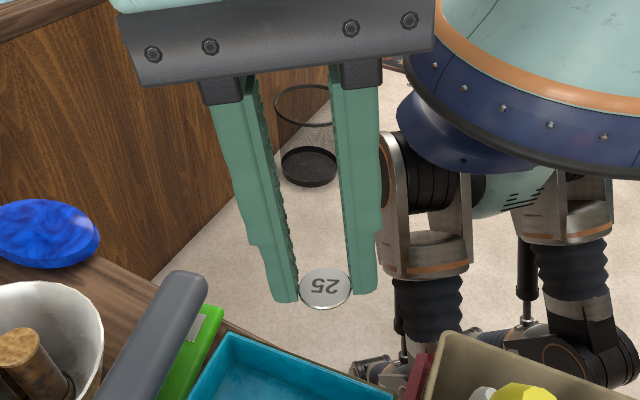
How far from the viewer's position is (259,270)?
4.542 feet

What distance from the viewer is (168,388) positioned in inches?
12.92

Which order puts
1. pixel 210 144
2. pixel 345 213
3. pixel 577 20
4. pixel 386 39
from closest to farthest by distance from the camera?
pixel 386 39 → pixel 345 213 → pixel 577 20 → pixel 210 144

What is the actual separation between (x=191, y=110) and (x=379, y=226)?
3.764 feet

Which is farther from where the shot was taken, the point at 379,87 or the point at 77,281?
the point at 379,87

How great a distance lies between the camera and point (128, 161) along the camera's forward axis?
1.085 metres

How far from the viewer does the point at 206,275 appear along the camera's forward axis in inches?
53.60

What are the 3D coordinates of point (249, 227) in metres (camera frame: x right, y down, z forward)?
(-0.027, 0.010, 0.173)

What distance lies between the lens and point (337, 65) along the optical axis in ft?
0.473

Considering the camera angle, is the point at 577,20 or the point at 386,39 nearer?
the point at 386,39

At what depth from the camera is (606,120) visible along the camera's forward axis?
1.217 ft

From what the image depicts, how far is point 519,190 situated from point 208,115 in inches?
36.71

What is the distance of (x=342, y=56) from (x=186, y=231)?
136.7 cm

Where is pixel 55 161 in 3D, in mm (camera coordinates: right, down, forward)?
(-520, -76, 903)

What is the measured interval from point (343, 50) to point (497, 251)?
149.2 centimetres

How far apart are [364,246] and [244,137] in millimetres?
66

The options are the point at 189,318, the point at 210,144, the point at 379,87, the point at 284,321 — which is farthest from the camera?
the point at 379,87

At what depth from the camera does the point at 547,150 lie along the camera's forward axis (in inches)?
15.52

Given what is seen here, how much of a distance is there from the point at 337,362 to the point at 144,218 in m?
0.629

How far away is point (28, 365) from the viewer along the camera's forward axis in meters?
0.283

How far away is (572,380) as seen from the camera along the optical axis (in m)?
0.220

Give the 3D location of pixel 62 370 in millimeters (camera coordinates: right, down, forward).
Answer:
(-192, 127, 343)

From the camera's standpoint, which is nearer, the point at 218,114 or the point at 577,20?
the point at 218,114
